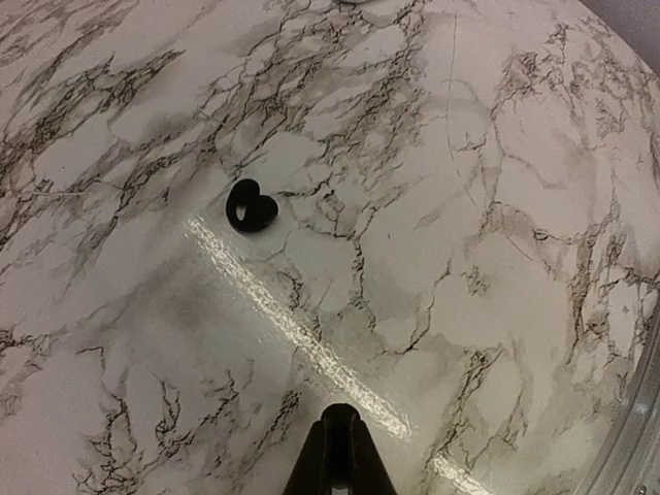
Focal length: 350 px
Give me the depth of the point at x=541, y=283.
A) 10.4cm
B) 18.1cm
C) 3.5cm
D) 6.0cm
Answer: B)
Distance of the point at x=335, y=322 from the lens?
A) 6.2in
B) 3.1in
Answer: A)
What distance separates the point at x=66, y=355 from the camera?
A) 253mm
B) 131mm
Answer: B)
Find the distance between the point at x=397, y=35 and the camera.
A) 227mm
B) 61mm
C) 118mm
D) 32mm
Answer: A)
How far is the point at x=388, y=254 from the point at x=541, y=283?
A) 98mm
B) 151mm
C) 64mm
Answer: A)
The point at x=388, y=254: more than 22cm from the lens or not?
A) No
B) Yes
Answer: A)
